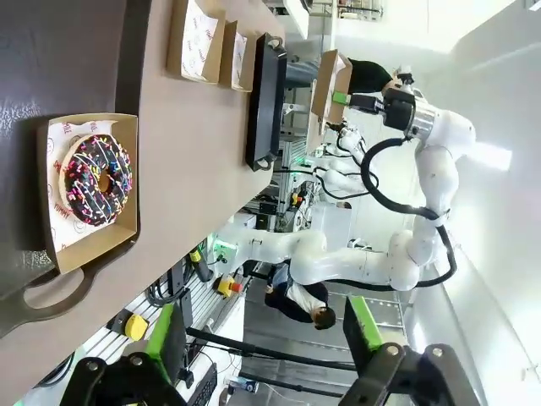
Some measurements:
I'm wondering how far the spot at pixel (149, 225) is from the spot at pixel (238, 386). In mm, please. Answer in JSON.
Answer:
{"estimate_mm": 1142}
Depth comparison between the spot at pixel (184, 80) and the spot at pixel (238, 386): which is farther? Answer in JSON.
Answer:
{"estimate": "spot at pixel (238, 386)"}
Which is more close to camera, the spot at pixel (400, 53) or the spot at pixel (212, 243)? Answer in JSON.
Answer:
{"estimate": "spot at pixel (212, 243)"}
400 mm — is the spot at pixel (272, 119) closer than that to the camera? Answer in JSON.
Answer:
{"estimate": false}
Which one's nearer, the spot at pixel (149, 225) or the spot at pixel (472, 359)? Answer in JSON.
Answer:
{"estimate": "spot at pixel (149, 225)"}
